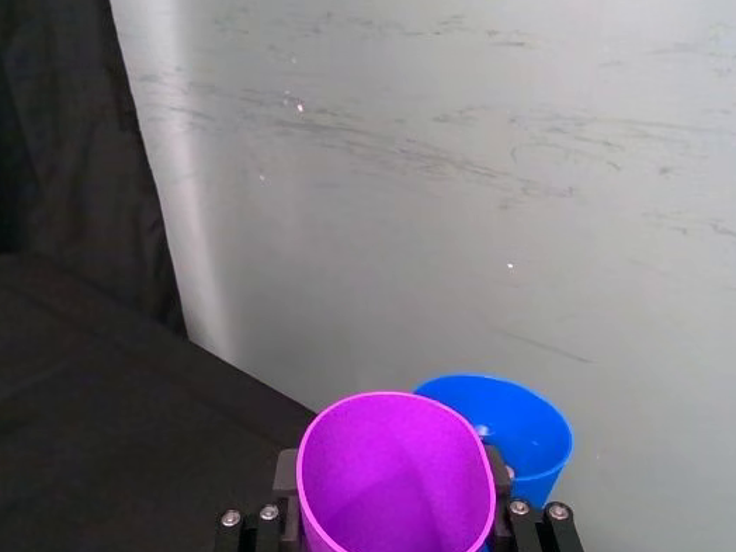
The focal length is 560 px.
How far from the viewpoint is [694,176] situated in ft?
1.646

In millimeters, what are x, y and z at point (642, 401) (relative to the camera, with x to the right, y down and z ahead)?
(300, 137, 609)

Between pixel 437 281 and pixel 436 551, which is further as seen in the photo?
pixel 437 281

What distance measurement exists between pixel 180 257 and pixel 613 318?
2.613 ft

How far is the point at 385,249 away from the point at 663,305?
13.29 inches

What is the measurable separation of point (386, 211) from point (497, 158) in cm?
17.0

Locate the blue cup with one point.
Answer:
[520, 427]

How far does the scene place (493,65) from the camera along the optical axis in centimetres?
57.3

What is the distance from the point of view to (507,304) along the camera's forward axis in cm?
66.6

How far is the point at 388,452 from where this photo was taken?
167 mm

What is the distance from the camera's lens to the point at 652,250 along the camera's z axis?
21.49 inches

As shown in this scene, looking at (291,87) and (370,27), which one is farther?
(291,87)

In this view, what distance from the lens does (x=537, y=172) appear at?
58.7 cm

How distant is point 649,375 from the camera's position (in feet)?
1.948

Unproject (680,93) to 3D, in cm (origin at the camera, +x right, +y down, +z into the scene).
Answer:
(26.9, -15.7, 48.6)

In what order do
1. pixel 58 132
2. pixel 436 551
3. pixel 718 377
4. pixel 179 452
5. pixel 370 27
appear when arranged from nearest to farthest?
pixel 436 551, pixel 179 452, pixel 718 377, pixel 370 27, pixel 58 132

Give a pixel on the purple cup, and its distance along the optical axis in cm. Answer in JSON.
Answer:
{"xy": [395, 493], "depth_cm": 17.0}

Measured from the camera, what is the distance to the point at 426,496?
6.57 inches

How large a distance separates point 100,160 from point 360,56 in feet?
1.444
